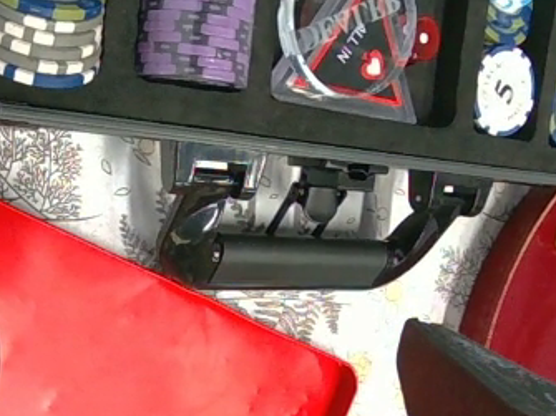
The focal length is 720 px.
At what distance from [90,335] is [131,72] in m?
0.114

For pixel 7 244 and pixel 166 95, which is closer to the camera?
pixel 166 95

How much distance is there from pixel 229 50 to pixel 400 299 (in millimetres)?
194

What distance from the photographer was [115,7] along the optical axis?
8.93 inches

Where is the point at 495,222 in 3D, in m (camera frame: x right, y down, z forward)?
(0.120, 0.009, 0.411)

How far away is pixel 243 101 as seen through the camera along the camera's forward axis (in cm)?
25.6

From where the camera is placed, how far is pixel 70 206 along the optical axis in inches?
10.90

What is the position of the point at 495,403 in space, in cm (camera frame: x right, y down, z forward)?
(3.1, 2.8, 10.4)

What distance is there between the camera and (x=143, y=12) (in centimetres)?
22.9

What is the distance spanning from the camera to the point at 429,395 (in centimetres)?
13.3

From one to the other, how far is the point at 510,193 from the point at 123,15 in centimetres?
26.1

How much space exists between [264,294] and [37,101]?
152 mm

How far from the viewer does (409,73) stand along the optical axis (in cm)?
30.7

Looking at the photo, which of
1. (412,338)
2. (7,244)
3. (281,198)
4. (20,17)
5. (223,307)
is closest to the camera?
(412,338)

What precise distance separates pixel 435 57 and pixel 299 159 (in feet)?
0.264

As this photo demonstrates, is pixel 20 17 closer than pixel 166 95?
Yes

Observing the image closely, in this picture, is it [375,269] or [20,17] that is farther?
[375,269]

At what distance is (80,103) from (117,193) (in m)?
0.069

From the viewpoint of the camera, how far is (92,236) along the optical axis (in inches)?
11.15

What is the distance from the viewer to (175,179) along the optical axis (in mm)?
250

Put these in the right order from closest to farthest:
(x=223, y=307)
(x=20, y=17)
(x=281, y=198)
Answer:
1. (x=20, y=17)
2. (x=223, y=307)
3. (x=281, y=198)

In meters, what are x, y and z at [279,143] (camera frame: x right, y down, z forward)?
(0.000, -0.023, 0.264)

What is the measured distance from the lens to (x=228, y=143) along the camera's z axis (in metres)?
0.253
